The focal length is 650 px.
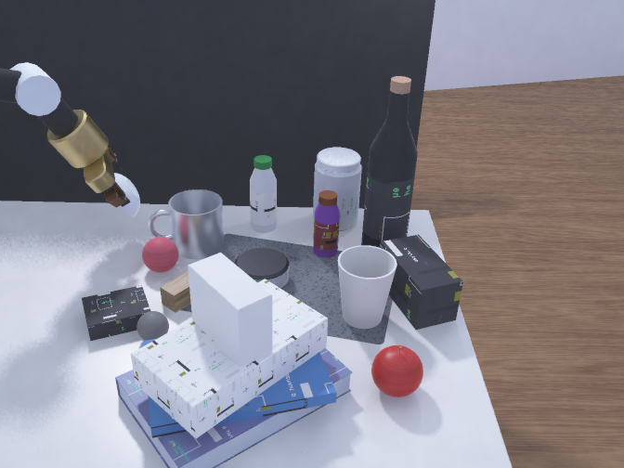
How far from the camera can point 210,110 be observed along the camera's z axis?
1382 mm

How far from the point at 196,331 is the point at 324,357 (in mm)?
172

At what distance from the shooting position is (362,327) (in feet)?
3.078

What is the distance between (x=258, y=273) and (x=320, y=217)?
144 millimetres

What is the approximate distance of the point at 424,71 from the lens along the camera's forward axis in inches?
52.80

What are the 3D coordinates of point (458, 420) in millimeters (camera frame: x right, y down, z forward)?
(181, 230, 801)

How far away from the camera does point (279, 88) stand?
135.8 centimetres

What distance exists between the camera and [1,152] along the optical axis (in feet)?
4.690

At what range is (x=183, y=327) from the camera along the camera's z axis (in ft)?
2.573

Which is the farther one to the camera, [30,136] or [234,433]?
[30,136]

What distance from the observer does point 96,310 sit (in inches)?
36.08

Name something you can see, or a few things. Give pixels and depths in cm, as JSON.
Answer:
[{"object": "mug", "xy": [194, 228], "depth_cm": 104.5}, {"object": "box", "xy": [422, 282], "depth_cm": 91.8}, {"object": "jar", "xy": [340, 179], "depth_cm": 110.1}, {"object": "bottle", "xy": [326, 225], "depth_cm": 105.7}]

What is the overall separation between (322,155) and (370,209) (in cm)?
14.0

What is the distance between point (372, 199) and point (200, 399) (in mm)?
473

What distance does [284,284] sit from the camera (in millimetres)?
1013

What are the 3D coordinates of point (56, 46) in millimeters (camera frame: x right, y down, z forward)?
(-511, -374, 1307)

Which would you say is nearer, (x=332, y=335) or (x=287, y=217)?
(x=332, y=335)

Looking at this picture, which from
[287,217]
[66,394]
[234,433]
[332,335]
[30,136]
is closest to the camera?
[234,433]
